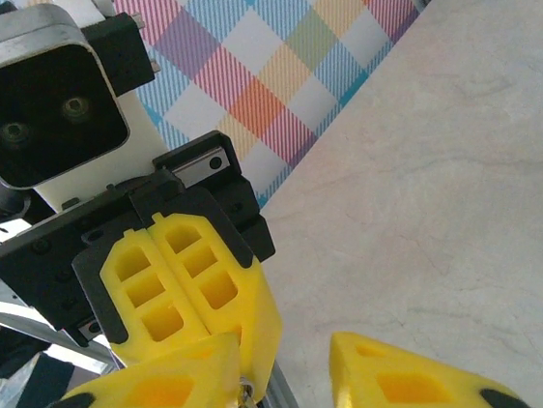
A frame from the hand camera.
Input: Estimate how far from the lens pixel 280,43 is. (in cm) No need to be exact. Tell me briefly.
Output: Looks like 74 cm.
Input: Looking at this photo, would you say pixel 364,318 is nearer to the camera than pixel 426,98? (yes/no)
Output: Yes
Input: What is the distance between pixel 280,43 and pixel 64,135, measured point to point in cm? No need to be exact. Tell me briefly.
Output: Somewhere around 69 cm.
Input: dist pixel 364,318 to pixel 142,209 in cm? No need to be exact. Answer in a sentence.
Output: They're about 36 cm apart.
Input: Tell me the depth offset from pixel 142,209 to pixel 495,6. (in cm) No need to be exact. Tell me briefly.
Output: Roughly 45 cm farther from the camera.
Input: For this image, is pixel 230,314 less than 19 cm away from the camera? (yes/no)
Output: Yes
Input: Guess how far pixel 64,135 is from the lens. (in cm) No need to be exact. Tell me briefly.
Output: Maybe 12 cm.
